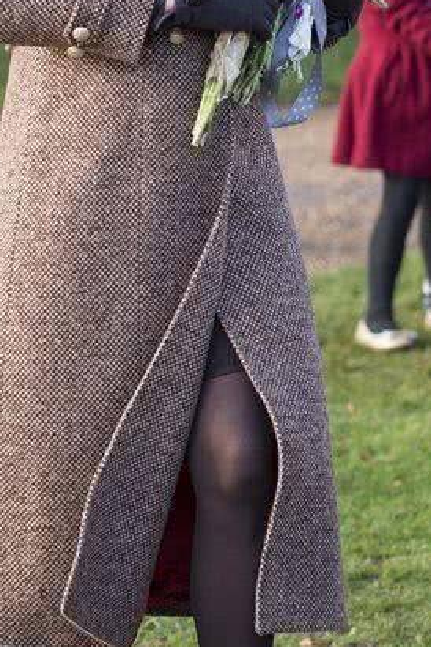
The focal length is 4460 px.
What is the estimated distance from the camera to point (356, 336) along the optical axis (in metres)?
14.3

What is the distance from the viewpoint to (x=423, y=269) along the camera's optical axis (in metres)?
15.4

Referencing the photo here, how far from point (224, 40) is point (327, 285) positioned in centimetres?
938

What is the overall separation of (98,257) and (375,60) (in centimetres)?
730

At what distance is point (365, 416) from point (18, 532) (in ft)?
19.3

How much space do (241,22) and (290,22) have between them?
1.06 ft

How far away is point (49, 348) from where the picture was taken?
6725 mm

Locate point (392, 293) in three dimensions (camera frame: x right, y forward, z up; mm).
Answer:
(558, 14072, 94)

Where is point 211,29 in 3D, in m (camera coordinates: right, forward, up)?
(-0.01, 6.57, 0.43)

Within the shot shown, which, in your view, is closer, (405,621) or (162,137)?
(162,137)

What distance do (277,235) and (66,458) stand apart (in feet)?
1.60

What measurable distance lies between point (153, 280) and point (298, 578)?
49cm

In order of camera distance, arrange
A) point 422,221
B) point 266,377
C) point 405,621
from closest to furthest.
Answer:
point 266,377
point 405,621
point 422,221

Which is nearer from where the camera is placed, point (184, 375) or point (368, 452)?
point (184, 375)

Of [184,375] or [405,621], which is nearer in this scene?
[184,375]

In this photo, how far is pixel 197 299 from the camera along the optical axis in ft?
21.7

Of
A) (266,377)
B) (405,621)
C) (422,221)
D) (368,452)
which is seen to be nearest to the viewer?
(266,377)

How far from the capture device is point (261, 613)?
6549mm

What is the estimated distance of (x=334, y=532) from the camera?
6.75 meters

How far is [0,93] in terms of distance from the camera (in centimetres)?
2393

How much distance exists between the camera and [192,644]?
9260mm

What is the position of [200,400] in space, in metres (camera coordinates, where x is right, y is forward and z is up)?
(-0.02, 6.65, -0.11)

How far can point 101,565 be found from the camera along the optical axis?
6634mm
